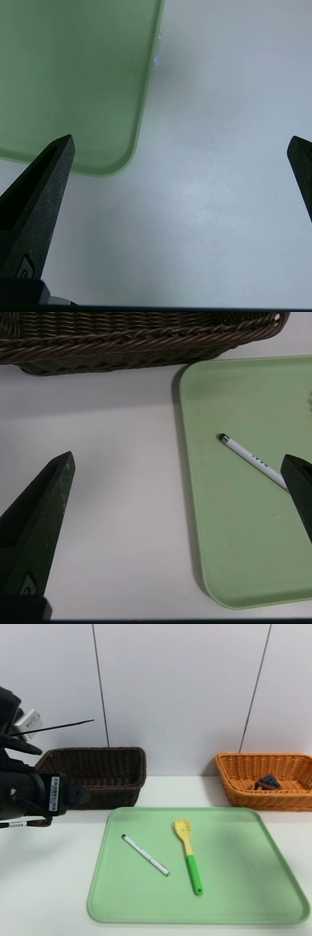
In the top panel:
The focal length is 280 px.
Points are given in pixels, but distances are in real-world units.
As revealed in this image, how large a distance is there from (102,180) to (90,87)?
0.090 metres

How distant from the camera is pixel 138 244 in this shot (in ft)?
0.949

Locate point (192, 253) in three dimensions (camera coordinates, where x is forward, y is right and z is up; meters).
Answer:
(0.293, 0.038, -0.103)

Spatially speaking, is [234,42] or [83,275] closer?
[234,42]

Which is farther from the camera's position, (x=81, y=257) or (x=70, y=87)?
(x=81, y=257)

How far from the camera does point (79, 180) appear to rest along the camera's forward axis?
0.276 meters

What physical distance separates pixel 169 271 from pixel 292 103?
211 mm

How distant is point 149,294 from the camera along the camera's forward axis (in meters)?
0.300

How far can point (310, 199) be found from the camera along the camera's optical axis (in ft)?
0.330

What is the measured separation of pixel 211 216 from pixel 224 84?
13.2cm

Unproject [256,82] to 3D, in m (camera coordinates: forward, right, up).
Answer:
(0.267, 0.095, 0.070)

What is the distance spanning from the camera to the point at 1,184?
0.273 metres

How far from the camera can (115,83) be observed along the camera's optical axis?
0.261m

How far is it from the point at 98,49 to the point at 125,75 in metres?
0.033

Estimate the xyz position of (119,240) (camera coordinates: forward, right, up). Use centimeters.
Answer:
(28.8, -3.7, -8.7)

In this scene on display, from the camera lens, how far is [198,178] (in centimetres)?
28.0

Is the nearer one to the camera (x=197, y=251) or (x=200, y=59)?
(x=200, y=59)

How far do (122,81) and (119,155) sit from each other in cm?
6.9

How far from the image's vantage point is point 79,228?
0.934ft

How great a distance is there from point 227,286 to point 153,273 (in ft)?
0.271

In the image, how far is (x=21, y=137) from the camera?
266mm
